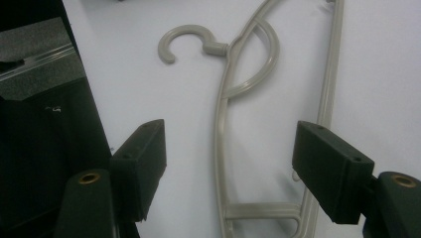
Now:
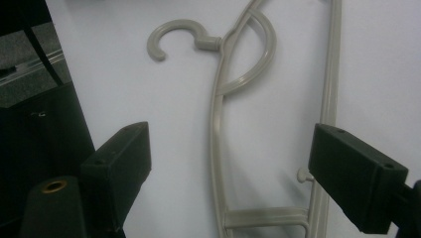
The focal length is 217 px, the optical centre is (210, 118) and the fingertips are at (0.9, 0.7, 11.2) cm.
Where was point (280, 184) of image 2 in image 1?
[277, 182]
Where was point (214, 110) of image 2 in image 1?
[219, 112]
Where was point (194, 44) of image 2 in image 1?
[202, 48]
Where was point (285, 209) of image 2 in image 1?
[280, 204]
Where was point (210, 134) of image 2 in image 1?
[215, 135]
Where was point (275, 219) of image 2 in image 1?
[271, 213]
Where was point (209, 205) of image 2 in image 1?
[211, 199]
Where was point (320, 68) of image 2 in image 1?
[319, 75]
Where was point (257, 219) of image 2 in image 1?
[255, 212]
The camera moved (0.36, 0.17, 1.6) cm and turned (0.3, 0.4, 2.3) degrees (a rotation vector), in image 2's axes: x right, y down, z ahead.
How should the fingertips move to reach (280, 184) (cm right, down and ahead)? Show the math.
Same point in image 1: (277, 182)
Lens distortion: small
Without the rotation = (277, 182) rotated by (-0.3, -0.4, -2.3) degrees = (278, 180)
Disparity in y = 180 - 184 = -4 px, too small to triangulate
Depth ~ 16.0 cm
Right of the camera = (x - centre x) * depth / focal length = (280 - 210) * 16.0 / 217 = 5.2 cm
Down from the camera = (y - centre y) * depth / focal length = (184 - 118) * 16.0 / 217 = 4.9 cm
Offset = (right, down, depth) - fingertips = (5.2, 4.9, 16.0) - (0.9, 0.7, 11.2) = (4.3, 4.2, 4.8) cm
Between the fingers? no
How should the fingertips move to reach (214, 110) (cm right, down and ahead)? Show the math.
Same point in image 1: (219, 112)
Lens distortion: small
Without the rotation = (219, 112) rotated by (-0.3, -0.4, -2.3) degrees = (217, 113)
Disparity in x = 217 - 214 = 3 px, too small to triangulate
Depth ~ 19.0 cm
Right of the camera = (x - centre x) * depth / focal length = (214 - 210) * 19.0 / 217 = 0.4 cm
Down from the camera = (y - centre y) * depth / focal length = (110 - 118) * 19.0 / 217 = -0.7 cm
Offset = (right, down, depth) - fingertips = (0.4, -0.7, 19.0) - (0.9, 0.7, 11.2) = (-0.5, -1.4, 7.8) cm
Between the fingers? no
